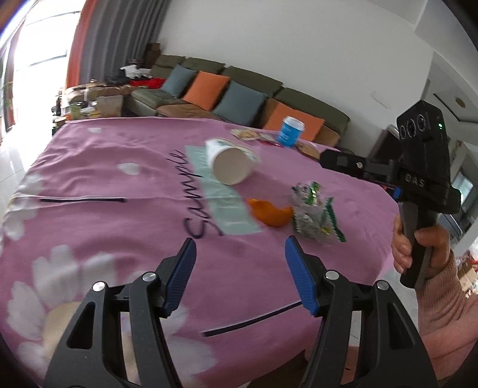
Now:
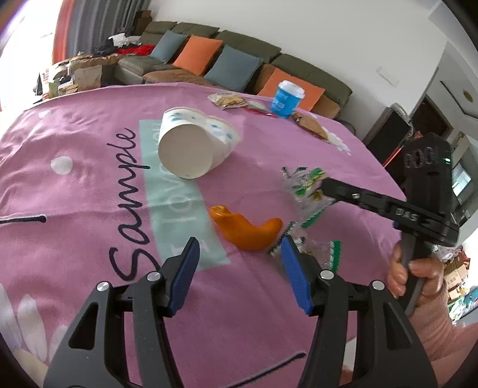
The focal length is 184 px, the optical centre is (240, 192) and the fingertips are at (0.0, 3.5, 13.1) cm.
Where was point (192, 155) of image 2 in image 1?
[234, 168]
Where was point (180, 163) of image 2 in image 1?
[227, 173]
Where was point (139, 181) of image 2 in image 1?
[196, 183]
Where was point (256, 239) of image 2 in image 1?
[279, 216]
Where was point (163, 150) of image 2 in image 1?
[216, 163]
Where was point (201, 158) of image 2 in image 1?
[240, 170]
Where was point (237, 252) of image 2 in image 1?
[266, 227]
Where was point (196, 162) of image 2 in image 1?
[236, 173]
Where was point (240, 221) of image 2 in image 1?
[269, 205]
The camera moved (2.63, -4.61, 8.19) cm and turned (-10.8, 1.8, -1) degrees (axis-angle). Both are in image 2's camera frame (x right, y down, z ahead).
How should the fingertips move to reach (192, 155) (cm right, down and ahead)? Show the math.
In image 1: (234, 168)
Lens distortion: small
Without the rotation = (234, 168) rotated by (10.8, -1.8, 1) degrees = (229, 131)
Disparity in x = 229 − 192 = 37 px
Pixels from centre = 229 − 240 = -11 px
Depth = (focal length × move right − pixels from centre × move ahead) / disparity = (184 × 2.63 − (-11) × 8.19) / 37 = (483.92 − (-90.09)) / 37 = 574.01 / 37 = 15.5 cm
Right of the camera ≈ -4.2 cm
Down from the camera ≈ -3.2 cm
From the fingertips = (right, down, depth) − fingertips = (-4.2, -3.2, 15.5) − (0.0, 3.5, 13.1) = (-4.2, -6.7, 2.4) cm
Between the fingers? no
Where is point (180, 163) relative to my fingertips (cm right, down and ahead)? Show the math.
In image 1: (227, 173)
Lens distortion: small
Without the rotation = (227, 173) rotated by (10.8, -1.8, 1) degrees = (221, 136)
Disparity in x = 221 − 180 = 41 px
Pixels from centre = 221 − 240 = -19 px
Depth = (focal length × move right − pixels from centre × move ahead) / disparity = (184 × 2.63 − (-19) × 8.19) / 41 = (483.92 − (-155.61)) / 41 = 639.53 / 41 = 15.6 cm
Right of the camera ≈ -5.3 cm
Down from the camera ≈ -2.6 cm
From the fingertips = (right, down, depth) − fingertips = (-5.3, -2.6, 15.6) − (0.0, 3.5, 13.1) = (-5.3, -6.1, 2.5) cm
Between the fingers? no
